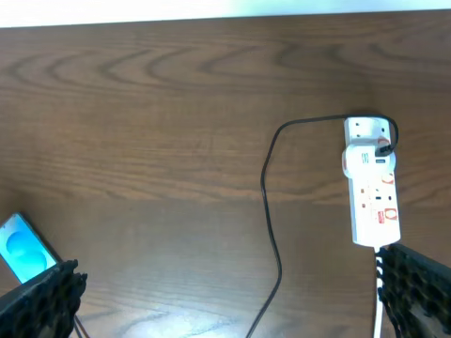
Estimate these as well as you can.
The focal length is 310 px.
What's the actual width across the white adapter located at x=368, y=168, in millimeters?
About 69mm.
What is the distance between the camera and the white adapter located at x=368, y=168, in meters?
Its depth is about 0.438m.
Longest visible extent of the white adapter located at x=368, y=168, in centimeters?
It's 19.8cm long.
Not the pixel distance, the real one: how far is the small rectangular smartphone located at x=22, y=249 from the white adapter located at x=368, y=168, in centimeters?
About 57.6cm, straight-line.
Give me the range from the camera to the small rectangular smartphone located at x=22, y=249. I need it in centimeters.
It's 51.9cm away.
